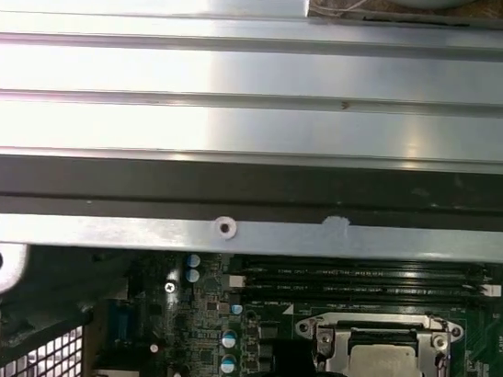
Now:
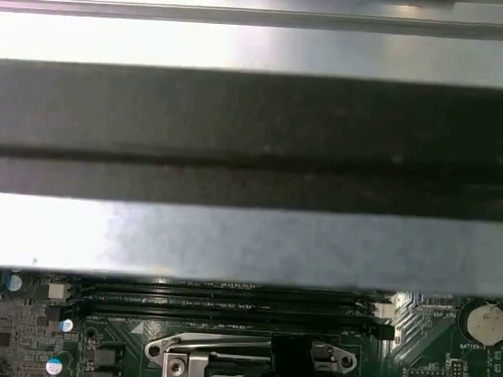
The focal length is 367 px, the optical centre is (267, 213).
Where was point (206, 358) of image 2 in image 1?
[348, 332]
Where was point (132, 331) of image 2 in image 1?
[284, 312]
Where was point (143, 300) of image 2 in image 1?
[292, 287]
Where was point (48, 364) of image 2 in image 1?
[224, 339]
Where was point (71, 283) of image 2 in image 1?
[244, 275]
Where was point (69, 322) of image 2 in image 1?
[239, 306]
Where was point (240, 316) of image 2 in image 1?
[371, 298]
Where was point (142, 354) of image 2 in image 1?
[292, 330]
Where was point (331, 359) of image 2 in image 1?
[445, 330]
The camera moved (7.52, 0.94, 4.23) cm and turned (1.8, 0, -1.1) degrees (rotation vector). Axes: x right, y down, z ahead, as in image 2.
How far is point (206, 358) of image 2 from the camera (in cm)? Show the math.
Match in image 1: (348, 332)
Lens distortion: small
With the camera's turn undone = (348, 332) rotated by (-1.8, 0, 1.1) degrees = (346, 346)
Shift in x = 346 - 206 = 140 px
Pixels from centre = 346 - 267 = 79 px
Depth = (focal length * move right - pixels from centre * move ahead) / shift = (367 * 7.52 - 79 * 4.23) / 140 = (2759.84 - 334.17) / 140 = 2425.67 / 140 = 17.3 cm
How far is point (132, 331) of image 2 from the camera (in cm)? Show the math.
Match in image 1: (284, 312)
Lens distortion: small
With the camera's turn undone = (284, 312) rotated by (-1.8, 0, 1.1) degrees = (282, 325)
Shift in x = 282 - 132 = 150 px
Pixels from centre = 282 - 267 = 15 px
Depth = (focal length * move right - pixels from centre * move ahead) / shift = (367 * 7.52 - 15 * 4.23) / 150 = (2759.84 - 63.45) / 150 = 2696.39 / 150 = 18.0 cm
